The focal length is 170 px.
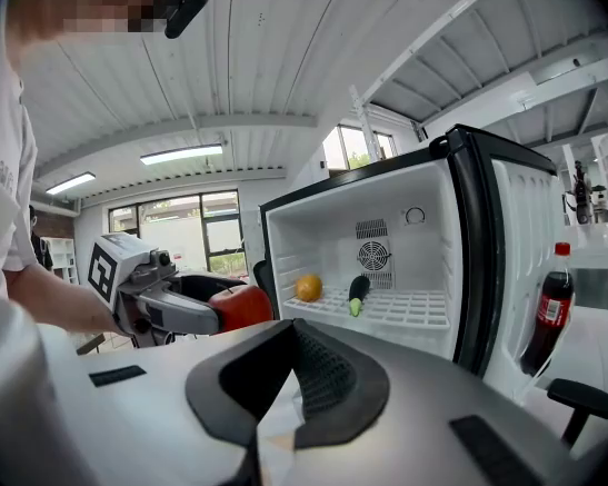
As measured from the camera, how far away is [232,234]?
348.8cm

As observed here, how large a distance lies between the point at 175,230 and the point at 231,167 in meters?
1.864

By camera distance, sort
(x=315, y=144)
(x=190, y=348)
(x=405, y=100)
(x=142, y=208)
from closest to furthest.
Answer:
(x=190, y=348), (x=405, y=100), (x=315, y=144), (x=142, y=208)

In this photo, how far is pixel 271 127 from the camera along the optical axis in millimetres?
1974

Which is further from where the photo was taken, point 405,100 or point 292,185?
point 292,185

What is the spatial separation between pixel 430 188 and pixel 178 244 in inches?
159.42

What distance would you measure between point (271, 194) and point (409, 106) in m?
3.255

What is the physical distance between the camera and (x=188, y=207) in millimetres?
3202

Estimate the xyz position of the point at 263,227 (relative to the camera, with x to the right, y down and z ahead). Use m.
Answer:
(-0.103, -0.040, 0.423)

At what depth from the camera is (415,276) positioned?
385 millimetres

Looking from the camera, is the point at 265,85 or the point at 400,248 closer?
the point at 400,248

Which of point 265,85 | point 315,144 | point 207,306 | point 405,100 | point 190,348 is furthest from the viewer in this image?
point 315,144

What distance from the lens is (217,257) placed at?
336.0 cm

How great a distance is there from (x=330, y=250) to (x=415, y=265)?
9.90 inches

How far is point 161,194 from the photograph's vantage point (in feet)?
9.741

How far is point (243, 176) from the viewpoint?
11.333ft

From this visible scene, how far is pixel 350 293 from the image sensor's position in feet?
1.157

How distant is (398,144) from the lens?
4.821 m

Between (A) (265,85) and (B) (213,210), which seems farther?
(B) (213,210)

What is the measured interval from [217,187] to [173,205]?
3.533ft

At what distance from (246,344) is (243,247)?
355.2 cm

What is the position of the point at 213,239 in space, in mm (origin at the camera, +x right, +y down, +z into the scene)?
(-1958, -63, 3365)

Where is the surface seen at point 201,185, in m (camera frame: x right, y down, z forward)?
(-2.281, -1.288, 3.252)
